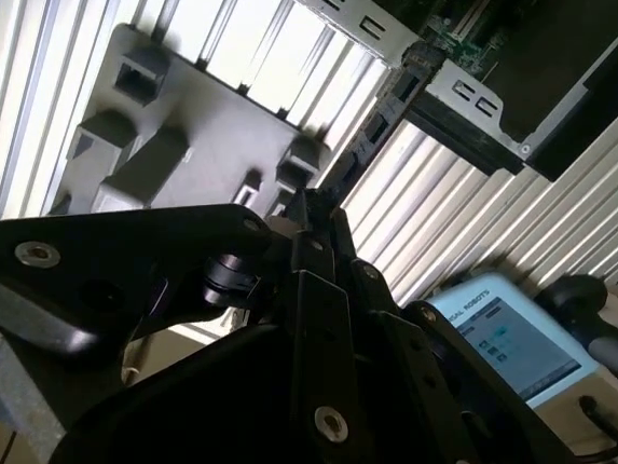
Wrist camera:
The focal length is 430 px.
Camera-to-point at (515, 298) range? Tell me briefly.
44.5 cm or so.

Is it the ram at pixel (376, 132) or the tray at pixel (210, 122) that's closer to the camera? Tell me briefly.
Going with the ram.

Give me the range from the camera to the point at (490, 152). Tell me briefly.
Approximately 24.2 cm.

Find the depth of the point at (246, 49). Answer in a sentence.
The point at (246, 49) sits about 35.4 cm away.

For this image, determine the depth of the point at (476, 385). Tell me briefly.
9.6 cm, roughly.

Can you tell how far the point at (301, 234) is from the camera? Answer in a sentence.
It's about 12.3 cm away.

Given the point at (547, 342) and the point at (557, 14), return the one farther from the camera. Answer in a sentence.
It's the point at (547, 342).

